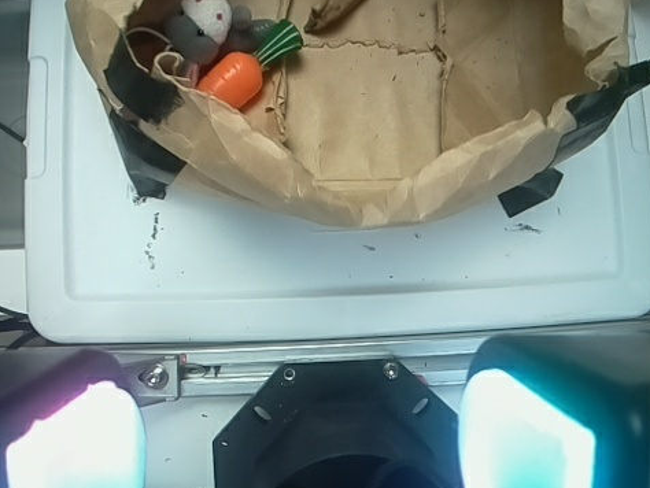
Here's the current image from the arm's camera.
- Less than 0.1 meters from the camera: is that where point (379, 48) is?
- No
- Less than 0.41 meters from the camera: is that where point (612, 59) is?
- Yes
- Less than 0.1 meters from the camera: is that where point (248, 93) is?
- No
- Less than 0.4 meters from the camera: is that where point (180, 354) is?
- Yes
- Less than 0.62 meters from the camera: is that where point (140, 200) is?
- Yes
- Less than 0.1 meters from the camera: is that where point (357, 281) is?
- No
